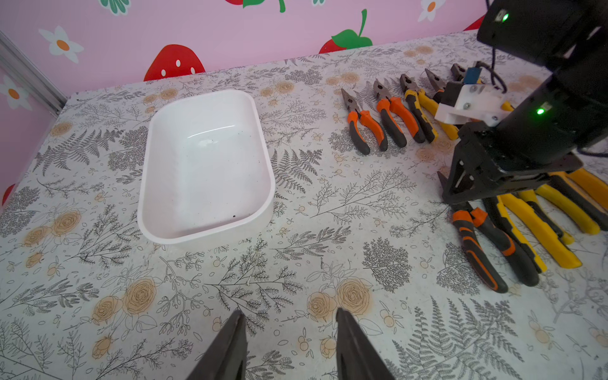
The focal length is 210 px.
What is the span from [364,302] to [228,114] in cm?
34.2

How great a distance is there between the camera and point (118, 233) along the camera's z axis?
11.69 inches

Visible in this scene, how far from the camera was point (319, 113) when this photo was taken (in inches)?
15.51

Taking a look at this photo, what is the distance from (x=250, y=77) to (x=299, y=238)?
372mm

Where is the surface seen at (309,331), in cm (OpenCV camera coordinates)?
(1.4, 13.3, 22.4)

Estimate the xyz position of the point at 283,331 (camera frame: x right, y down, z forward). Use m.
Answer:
(-0.014, 0.134, 0.226)

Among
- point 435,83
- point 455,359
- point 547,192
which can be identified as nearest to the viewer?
point 455,359

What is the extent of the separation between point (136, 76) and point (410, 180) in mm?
622

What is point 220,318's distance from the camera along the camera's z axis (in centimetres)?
23.6

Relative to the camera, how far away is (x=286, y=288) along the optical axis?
0.247 metres

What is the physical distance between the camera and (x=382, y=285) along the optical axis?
24.2 cm

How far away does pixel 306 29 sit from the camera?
0.489 m

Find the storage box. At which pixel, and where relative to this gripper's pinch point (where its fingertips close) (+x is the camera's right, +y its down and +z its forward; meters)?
[204, 237], offset (-0.097, -0.010, 0.129)

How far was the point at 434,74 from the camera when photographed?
1.452 feet

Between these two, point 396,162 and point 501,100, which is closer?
point 501,100

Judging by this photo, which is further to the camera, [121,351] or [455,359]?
[121,351]

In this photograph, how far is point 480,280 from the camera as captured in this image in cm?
23.8

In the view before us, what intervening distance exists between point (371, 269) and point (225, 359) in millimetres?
217
